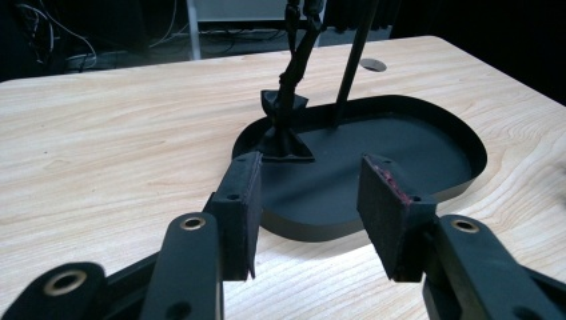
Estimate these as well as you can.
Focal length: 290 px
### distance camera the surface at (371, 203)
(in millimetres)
Around 92mm.

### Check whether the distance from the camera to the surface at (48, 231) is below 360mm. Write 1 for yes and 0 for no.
1

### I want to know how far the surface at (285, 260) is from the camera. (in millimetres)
Around 244mm.

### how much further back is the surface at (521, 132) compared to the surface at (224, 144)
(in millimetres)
Around 84mm.

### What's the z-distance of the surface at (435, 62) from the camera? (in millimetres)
Around 555mm.

